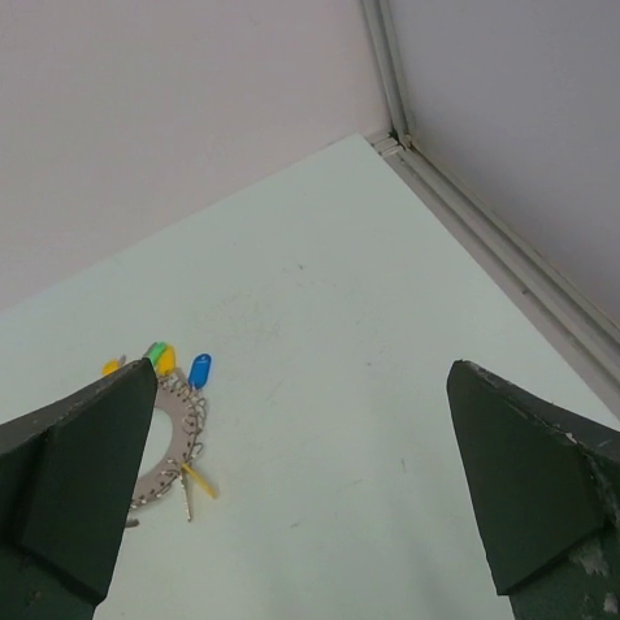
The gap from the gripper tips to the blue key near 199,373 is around 0.448 metres.
